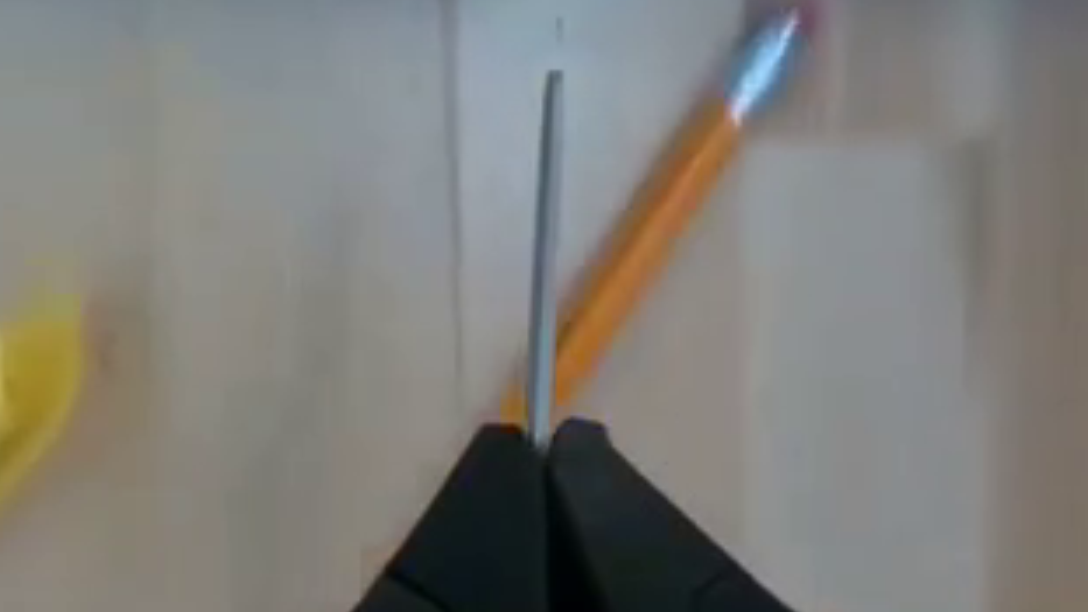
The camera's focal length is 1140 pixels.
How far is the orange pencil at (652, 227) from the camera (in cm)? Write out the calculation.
True size: about 6.7 cm
Endpoints: (553, 381), (795, 8)
Apparent size = sqrt((795 - 553)^2 + (381 - 8)^2) = 445 px
Depth = focal length * true size / apparent size = 1140 * 6.7 / 445 = 17.2 cm
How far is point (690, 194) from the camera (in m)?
0.167
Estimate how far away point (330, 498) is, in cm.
15.9
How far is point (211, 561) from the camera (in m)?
0.156
